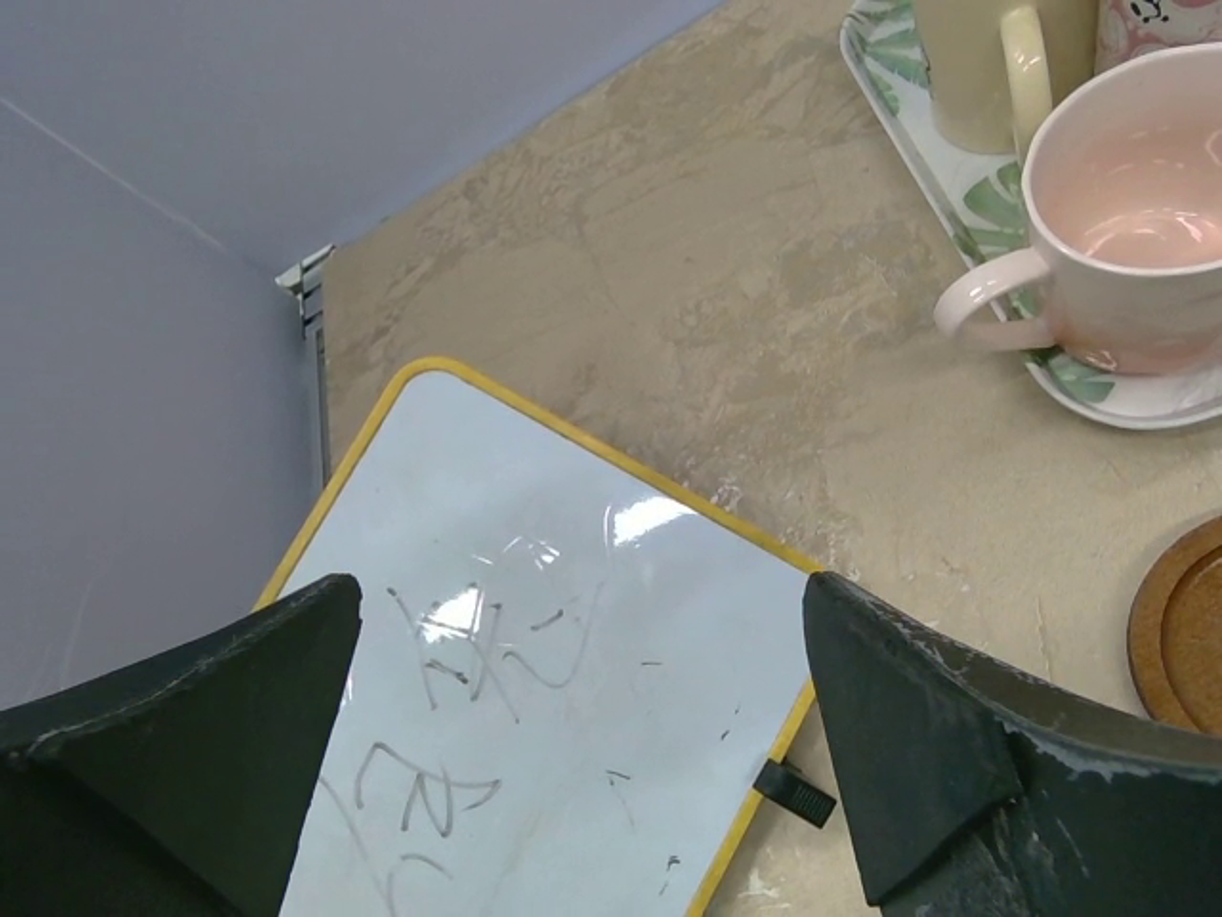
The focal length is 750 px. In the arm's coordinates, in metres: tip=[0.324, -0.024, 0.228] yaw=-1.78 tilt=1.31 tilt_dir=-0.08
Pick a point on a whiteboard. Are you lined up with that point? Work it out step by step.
Whiteboard: pixel (579, 677)
Spot straight below the gripper: (823, 712)
Gap right in the image ≈ -0.078 m
Gap up in the image ≈ 0.011 m
Image right, in the arm's axes = (cos(yaw), sin(yaw)) = (cos(-1.78), sin(-1.78)) = (-0.208, -0.978)
Image up, in the arm's axes = (-sin(yaw), cos(yaw)) = (0.978, -0.208)
Move = gap right · image right + gap up · image up = -0.078 · (-0.208, -0.978) + 0.011 · (0.978, -0.208) = (0.027, 0.074) m
New position = tip + move = (0.324, -0.024) + (0.027, 0.074) = (0.351, 0.050) m
Length of the move = √(0.027² + 0.074²) = 0.079 m
Lined up (within 0.02 m)? 0.079 ≥ 0.02, so no
